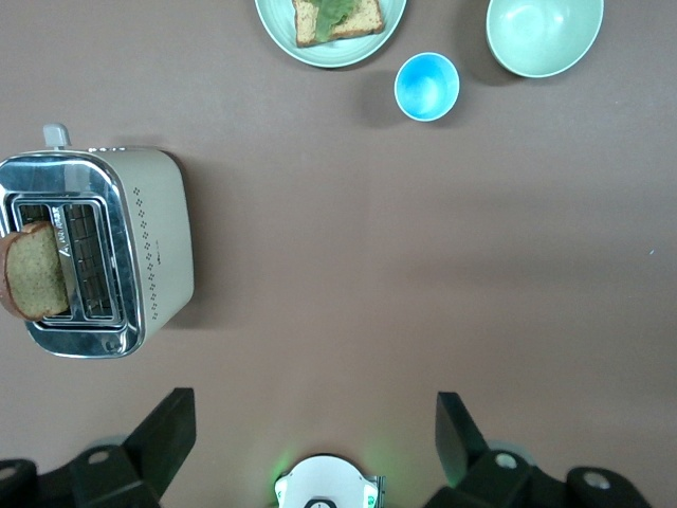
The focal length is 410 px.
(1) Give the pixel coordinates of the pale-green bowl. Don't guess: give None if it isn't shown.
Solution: 544,32
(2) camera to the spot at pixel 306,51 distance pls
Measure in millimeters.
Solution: Around 547 mm
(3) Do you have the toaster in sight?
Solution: Yes
